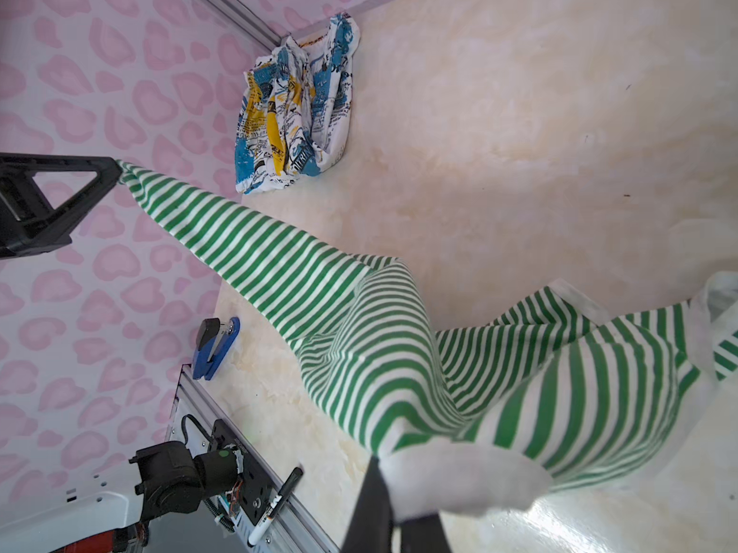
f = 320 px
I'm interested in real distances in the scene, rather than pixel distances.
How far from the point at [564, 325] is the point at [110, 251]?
About 76.9 cm
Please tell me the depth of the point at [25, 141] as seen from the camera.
About 55.4 cm
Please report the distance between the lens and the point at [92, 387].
About 68.1 cm
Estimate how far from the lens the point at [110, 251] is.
About 65.1 cm
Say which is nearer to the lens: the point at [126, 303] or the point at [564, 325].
The point at [564, 325]
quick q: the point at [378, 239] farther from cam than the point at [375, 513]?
Yes
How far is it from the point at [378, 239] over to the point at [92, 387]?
About 66.7 cm
